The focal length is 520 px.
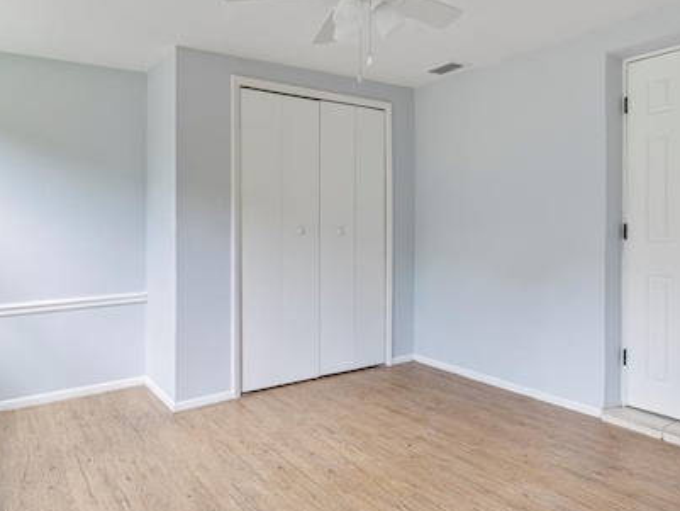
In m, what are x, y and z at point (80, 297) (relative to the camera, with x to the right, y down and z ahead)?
(-1.91, 0.31, 3.98)

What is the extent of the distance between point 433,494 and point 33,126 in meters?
3.52

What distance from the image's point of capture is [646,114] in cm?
314

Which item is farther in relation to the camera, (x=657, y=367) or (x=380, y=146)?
(x=380, y=146)

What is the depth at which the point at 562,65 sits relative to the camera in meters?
3.41

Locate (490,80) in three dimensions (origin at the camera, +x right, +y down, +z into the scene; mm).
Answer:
(1160, -1338, 3940)

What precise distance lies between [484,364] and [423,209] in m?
1.44

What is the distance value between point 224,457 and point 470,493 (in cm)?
132

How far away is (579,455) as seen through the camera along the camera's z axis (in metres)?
2.78

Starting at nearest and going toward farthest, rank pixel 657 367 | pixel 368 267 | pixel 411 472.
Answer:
pixel 411 472, pixel 657 367, pixel 368 267

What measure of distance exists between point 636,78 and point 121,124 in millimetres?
3634

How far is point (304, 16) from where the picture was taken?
301 centimetres

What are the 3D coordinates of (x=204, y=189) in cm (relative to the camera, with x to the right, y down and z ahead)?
(-93, -46, 368)

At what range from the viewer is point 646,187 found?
10.4 feet

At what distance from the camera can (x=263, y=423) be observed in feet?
11.1

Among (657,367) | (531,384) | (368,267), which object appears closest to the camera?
(657,367)

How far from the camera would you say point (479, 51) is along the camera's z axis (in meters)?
3.63

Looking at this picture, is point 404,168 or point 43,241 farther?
point 404,168

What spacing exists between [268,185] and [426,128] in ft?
5.15

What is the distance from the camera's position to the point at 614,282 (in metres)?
3.28

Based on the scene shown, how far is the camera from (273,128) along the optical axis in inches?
156

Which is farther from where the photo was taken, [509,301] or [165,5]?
[509,301]

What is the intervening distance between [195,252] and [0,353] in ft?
4.89
